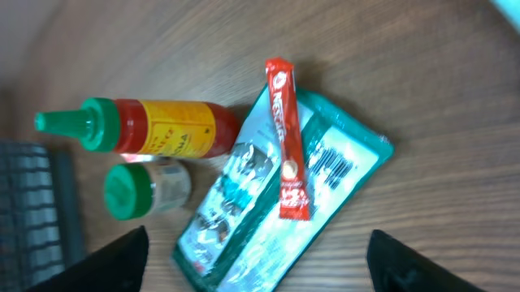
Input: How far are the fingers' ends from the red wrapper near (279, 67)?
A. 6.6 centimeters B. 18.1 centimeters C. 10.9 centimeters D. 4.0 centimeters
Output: B
